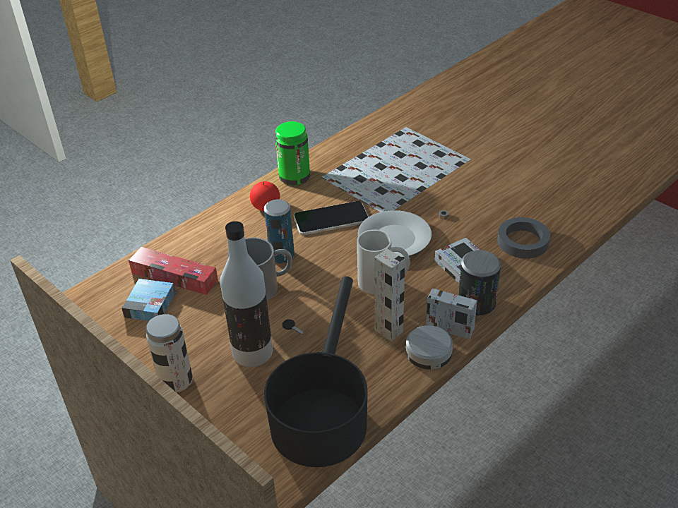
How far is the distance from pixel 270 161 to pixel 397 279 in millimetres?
1736

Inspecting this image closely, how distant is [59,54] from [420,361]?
9.615 ft

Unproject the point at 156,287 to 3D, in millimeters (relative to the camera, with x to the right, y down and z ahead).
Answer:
(-364, 67, 1699)

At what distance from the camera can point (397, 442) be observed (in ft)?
7.189

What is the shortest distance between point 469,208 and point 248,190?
50.8cm

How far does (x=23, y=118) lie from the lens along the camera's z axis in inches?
127.67

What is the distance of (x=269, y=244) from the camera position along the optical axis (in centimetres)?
168.0

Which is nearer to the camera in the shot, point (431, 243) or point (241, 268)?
point (241, 268)

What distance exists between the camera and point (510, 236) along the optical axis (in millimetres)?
1822

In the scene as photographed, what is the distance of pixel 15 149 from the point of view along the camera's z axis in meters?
3.280

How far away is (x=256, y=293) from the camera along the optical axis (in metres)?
1.459

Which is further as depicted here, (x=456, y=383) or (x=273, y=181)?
(x=456, y=383)

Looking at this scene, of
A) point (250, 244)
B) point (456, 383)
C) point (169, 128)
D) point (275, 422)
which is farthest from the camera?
point (169, 128)

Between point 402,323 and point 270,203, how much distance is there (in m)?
0.366

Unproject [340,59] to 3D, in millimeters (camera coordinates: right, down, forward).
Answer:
(5, -852, 3736)

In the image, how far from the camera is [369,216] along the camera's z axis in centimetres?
186.2

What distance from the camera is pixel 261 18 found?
13.340 feet
